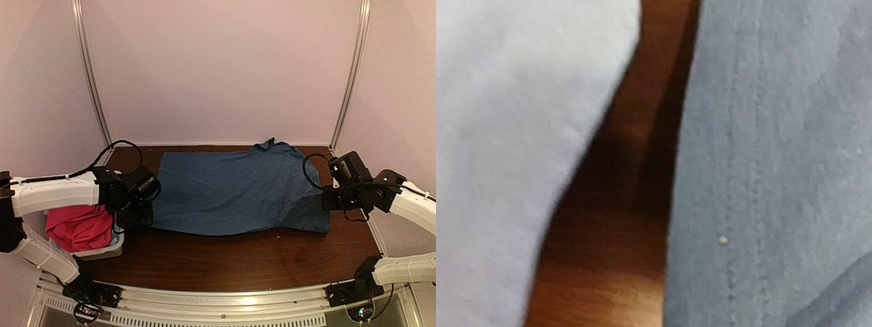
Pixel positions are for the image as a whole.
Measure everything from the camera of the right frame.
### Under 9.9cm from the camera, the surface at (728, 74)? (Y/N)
N

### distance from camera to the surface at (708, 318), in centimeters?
14.6cm

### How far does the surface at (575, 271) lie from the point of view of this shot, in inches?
6.7in

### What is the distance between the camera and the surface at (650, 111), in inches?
6.5in

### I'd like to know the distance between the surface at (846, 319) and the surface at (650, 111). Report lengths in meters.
0.099m

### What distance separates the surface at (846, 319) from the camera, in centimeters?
14.6cm

